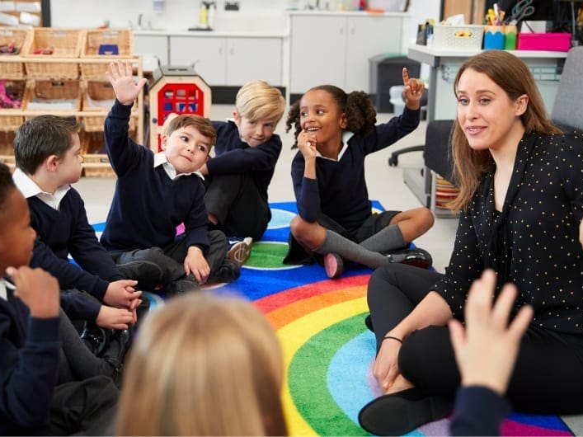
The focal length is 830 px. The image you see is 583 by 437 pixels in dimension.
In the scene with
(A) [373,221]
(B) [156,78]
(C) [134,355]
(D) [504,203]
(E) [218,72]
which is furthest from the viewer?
(E) [218,72]

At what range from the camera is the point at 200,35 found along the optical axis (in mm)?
7326

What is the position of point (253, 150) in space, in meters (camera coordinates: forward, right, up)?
(3.16, -0.15, 0.26)

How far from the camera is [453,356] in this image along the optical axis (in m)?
1.84

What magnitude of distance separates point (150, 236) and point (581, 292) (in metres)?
1.45

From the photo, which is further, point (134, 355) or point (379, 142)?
point (379, 142)

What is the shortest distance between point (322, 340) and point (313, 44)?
5.31 meters

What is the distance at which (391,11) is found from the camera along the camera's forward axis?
7446mm

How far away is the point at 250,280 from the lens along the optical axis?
9.43ft

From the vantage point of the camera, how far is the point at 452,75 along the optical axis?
401 centimetres

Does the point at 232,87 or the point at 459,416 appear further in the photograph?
the point at 232,87

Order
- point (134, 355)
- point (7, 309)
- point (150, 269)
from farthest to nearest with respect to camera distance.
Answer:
point (150, 269), point (7, 309), point (134, 355)

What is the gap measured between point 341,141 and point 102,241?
0.95 metres

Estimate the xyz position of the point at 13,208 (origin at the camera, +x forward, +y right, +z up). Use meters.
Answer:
(1.37, -0.46, 0.02)

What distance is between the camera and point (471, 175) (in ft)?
6.77

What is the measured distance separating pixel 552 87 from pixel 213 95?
397cm

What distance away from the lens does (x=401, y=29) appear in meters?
7.34

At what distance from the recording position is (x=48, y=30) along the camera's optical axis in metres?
4.77

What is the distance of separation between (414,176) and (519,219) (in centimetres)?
261

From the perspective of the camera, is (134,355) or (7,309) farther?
(7,309)

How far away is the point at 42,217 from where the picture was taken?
7.35 feet

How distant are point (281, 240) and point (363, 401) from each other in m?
1.47

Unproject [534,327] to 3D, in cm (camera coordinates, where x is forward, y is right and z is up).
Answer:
(188, 55, -25)
